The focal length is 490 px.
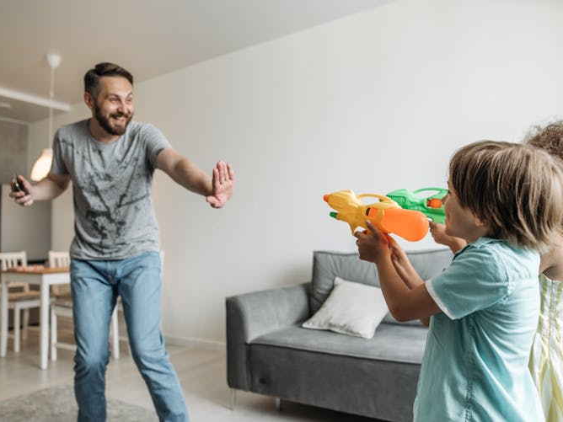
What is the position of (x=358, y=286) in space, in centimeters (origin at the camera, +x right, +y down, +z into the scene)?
(42, 42, 267)

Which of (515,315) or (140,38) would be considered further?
(140,38)

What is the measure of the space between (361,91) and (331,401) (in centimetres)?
188

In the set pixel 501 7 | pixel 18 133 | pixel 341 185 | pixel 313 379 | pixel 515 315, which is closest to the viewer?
pixel 515 315

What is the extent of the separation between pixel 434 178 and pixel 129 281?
1807 mm

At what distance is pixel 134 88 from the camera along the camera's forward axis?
14.5 ft

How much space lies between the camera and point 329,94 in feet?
10.6

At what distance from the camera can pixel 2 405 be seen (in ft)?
8.26

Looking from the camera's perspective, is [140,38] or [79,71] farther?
[79,71]

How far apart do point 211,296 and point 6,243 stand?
2.62 metres

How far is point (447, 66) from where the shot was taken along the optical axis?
2787mm

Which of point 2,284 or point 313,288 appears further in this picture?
point 2,284

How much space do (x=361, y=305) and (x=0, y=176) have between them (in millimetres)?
4609

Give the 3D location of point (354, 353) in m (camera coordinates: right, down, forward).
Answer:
(0.32, 0.62, 2.11)

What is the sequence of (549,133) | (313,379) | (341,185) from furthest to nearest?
(341,185)
(313,379)
(549,133)

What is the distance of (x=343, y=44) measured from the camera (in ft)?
10.4

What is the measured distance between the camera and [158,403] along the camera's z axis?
170 centimetres

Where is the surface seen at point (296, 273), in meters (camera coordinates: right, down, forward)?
(0.10, 0.42, 3.31)

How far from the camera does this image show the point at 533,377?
1092 millimetres

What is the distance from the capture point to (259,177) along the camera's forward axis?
3.54 metres

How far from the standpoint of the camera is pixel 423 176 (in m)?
2.83

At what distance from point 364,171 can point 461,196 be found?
2.16 meters

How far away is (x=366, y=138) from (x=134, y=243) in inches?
68.7
